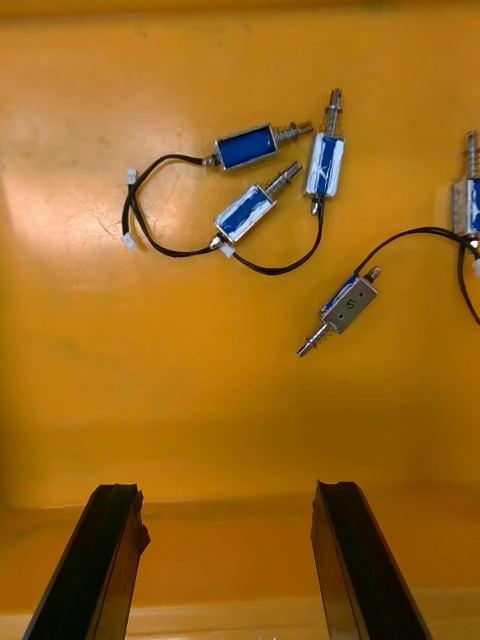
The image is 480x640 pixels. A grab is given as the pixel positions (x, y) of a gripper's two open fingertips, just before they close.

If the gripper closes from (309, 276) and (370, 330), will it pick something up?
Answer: Yes

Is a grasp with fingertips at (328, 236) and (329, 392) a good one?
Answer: No

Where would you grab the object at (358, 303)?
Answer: [[303, 297], [354, 337]]

